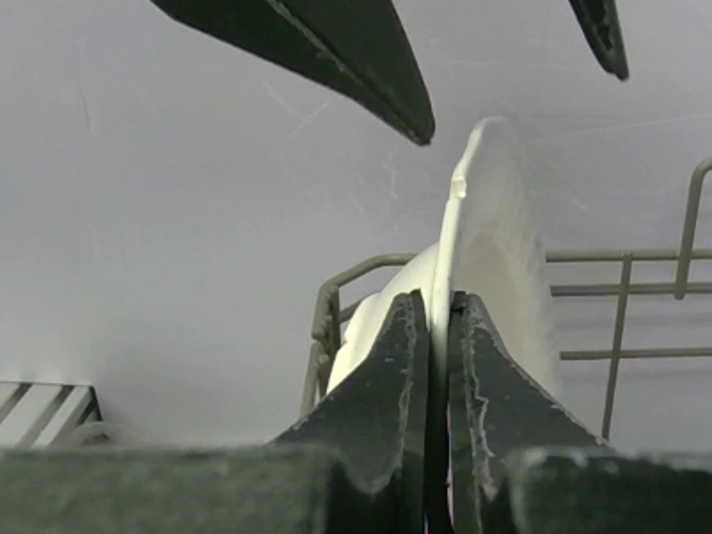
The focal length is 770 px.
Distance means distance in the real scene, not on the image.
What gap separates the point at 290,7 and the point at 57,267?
39.2 centimetres

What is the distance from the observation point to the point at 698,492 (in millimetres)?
32

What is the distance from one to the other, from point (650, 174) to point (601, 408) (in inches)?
5.39

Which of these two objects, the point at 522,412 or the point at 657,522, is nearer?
the point at 657,522

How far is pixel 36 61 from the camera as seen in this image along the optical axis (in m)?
0.44

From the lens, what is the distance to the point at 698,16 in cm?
36.6

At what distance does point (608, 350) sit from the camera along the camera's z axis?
1.301 feet

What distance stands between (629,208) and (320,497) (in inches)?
16.47

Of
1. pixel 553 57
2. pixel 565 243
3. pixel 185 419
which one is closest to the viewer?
pixel 553 57

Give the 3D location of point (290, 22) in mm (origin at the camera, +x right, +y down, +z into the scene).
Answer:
(-13, -51, 158)

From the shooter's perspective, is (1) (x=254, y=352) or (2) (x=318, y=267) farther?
(1) (x=254, y=352)

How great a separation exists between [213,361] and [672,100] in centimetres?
32.9

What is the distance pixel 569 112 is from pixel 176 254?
0.821ft

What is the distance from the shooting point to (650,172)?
410 millimetres

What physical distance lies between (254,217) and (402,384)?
376mm

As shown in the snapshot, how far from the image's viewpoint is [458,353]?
0.11 m

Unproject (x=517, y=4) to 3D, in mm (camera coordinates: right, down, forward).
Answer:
(83, -135, 379)

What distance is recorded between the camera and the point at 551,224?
0.43 meters

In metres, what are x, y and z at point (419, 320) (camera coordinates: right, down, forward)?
(0.011, 0.009, 0.125)

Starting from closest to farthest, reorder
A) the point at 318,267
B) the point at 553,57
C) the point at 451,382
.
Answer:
the point at 451,382 < the point at 553,57 < the point at 318,267

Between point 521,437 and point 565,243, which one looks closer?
point 521,437

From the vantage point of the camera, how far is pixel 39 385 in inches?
21.84

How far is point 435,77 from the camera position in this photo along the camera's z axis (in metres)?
0.40
